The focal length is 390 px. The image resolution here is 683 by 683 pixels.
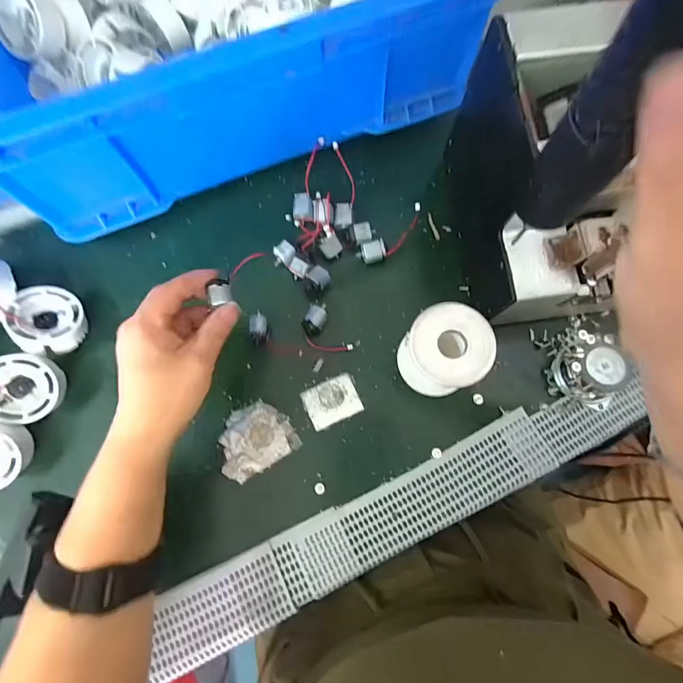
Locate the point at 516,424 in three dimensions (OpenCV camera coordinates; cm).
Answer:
(15.1, 7.1, 33.4)

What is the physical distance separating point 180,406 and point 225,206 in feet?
0.719

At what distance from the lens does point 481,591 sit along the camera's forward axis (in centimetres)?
30.7

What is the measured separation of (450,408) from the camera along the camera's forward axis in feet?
1.094

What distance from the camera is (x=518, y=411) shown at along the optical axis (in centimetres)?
33.7

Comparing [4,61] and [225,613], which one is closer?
[225,613]

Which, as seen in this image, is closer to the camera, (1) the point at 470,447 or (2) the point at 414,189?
(1) the point at 470,447

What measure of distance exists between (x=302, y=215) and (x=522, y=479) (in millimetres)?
304

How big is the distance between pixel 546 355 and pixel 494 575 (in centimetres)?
19.1

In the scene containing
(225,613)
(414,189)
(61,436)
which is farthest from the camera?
(414,189)

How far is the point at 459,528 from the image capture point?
36.0cm

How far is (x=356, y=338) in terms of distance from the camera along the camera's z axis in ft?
1.159

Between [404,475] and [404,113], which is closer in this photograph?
[404,475]

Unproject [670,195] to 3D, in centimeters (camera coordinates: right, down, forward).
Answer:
(9.5, -4.2, 11.2)

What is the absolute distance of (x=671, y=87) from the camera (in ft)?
0.328

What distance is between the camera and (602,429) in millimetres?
327

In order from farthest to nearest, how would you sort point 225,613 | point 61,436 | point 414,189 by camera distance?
1. point 414,189
2. point 61,436
3. point 225,613

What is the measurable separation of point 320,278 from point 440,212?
0.137 metres

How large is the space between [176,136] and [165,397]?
21.2cm

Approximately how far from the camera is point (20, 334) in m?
0.314

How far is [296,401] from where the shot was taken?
34.1 centimetres

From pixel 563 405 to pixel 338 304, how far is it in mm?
217

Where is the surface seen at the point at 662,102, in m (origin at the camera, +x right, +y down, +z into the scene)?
(0.085, -0.063, 0.103)
